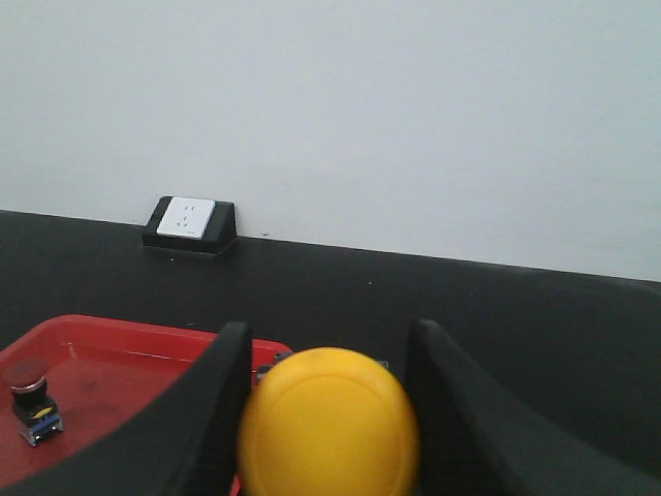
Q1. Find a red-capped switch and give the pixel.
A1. (30, 389)

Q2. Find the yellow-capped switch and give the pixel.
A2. (331, 424)

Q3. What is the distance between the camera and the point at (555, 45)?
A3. roughly 29.2 in

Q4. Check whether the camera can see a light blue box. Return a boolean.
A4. false

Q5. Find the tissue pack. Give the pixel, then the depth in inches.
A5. tissue pack not visible

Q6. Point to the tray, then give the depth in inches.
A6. (124, 346), 25.2 in

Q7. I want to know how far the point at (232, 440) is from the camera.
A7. roughly 2.8 in

